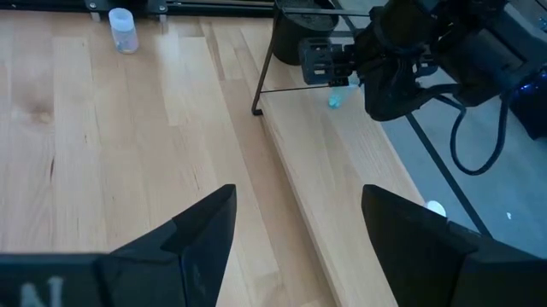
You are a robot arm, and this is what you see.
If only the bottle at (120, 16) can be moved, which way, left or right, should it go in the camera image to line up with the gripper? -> right
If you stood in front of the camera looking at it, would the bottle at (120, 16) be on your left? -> no
